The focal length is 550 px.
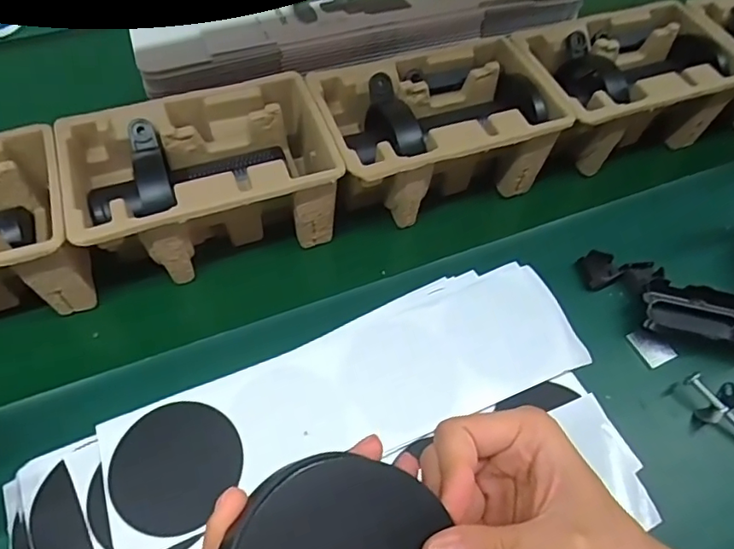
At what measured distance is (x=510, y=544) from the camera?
20.5 centimetres

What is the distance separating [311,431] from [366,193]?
0.846 feet

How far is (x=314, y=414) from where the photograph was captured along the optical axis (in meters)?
0.434

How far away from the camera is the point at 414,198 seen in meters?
0.541

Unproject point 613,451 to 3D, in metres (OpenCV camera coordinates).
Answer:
(0.197, 0.142, 0.441)

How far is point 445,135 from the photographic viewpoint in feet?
1.632

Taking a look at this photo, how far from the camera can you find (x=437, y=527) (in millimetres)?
208

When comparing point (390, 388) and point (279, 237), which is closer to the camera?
point (390, 388)

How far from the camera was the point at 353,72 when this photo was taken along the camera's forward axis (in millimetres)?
541

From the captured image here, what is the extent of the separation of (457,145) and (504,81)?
0.429ft

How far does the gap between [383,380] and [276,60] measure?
0.345 meters

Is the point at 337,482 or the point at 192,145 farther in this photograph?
the point at 192,145

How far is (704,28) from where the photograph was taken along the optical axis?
2.092ft

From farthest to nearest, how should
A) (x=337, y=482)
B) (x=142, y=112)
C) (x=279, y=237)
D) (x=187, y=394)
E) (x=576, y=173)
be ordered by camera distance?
(x=576, y=173), (x=279, y=237), (x=142, y=112), (x=187, y=394), (x=337, y=482)

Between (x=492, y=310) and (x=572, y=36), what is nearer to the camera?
(x=492, y=310)

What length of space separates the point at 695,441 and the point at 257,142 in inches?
18.55

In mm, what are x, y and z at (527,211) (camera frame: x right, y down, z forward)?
(184, -72, 630)

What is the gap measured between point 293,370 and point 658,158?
527 millimetres

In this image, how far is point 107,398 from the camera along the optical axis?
46.7 cm

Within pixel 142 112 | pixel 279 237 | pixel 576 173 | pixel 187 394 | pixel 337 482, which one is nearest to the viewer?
pixel 337 482

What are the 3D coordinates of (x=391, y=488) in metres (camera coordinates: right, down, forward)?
(0.009, 0.081, 0.208)

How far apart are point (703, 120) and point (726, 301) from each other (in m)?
0.229

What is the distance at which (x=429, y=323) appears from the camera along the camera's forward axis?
487 millimetres
